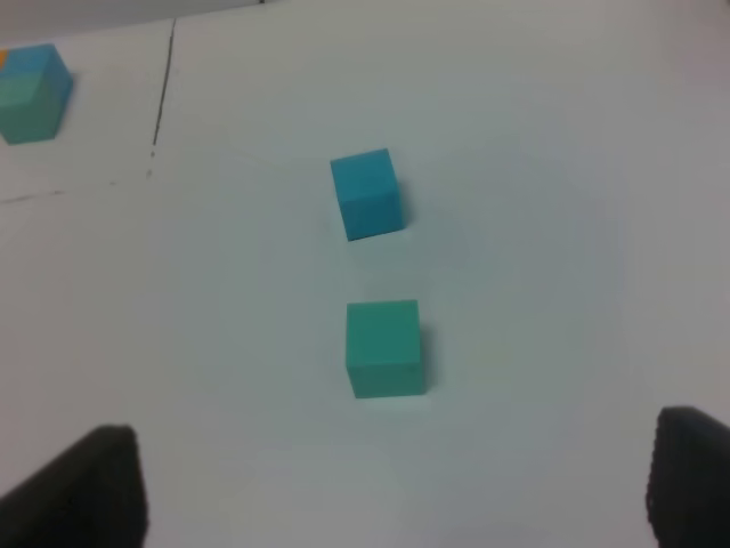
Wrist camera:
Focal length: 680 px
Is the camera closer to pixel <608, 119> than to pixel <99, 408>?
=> No
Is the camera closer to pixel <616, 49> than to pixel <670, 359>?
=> No
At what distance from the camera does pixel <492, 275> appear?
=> 443 mm
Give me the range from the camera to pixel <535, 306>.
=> 425 mm
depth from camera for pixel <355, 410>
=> 397 mm
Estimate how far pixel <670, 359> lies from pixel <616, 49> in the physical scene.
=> 293 mm
